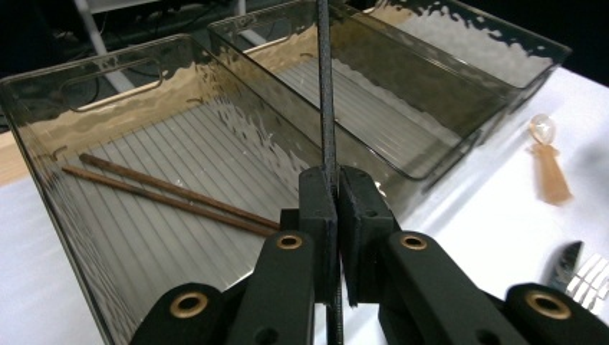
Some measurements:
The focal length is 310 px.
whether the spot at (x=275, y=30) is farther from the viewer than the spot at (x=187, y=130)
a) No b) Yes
b
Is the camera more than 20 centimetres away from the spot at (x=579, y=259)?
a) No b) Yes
b
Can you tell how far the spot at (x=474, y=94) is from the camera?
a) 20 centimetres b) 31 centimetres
b
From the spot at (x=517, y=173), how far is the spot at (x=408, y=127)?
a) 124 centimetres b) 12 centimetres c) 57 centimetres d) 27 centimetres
b
